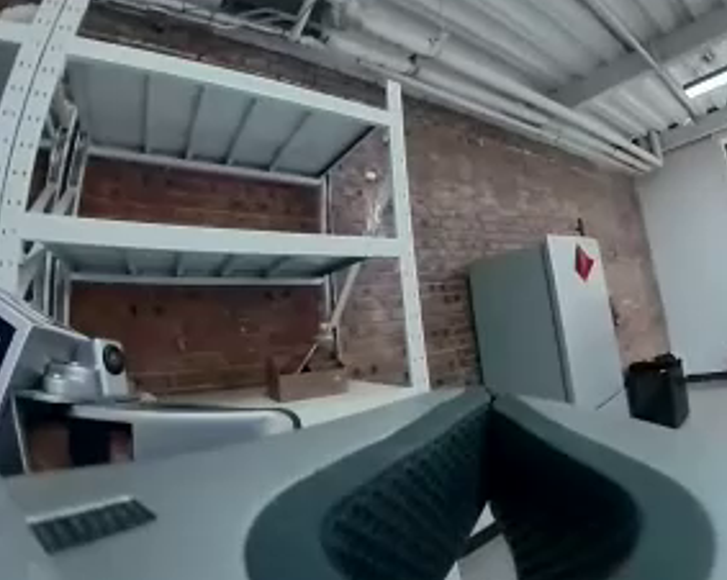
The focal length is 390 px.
pixel (145, 316) depth estimate - 4.4 feet
depth separation pixel (574, 8) to pixel (651, 273) - 5.7 feet
pixel (363, 224) camera range - 5.9 feet
